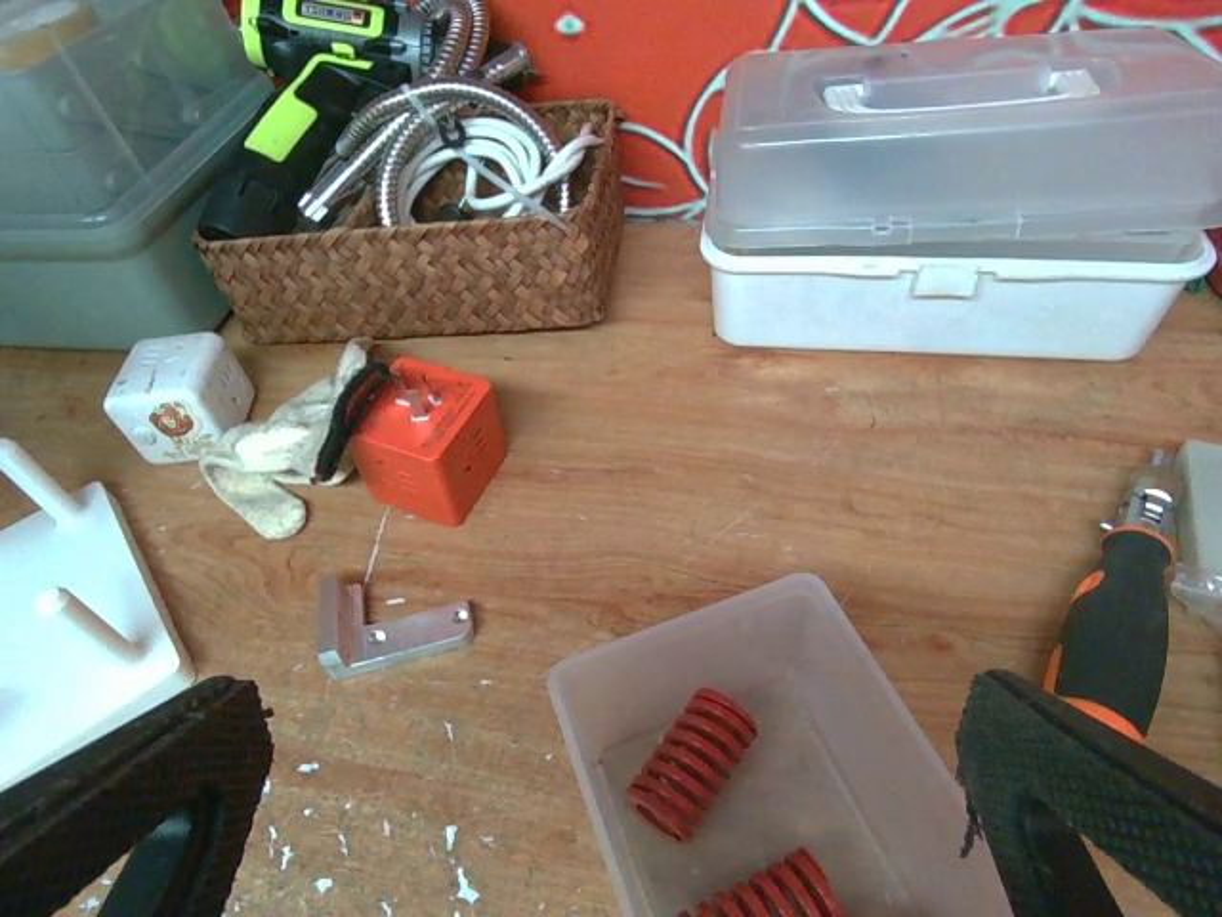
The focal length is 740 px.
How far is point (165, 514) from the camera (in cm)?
42.8
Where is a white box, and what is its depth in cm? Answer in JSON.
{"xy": [955, 287], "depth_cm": 40.4}
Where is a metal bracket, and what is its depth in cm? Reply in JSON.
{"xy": [392, 631], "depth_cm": 35.3}
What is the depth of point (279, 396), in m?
0.487
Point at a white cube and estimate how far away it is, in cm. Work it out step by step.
Position in the image: (176, 398)
Opposite edges: (122, 433), (232, 351)
Size in pixels = √((232 − 122)² + (433 − 351)²) = 137 px
Physical size ≈ 7.7 cm
Depth = focal length × physical size / size in pixels = 740 × 7.7 / 137 = 41.6 cm
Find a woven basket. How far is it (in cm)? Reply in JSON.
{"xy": [411, 277], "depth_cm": 46.6}
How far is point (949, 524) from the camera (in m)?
0.372
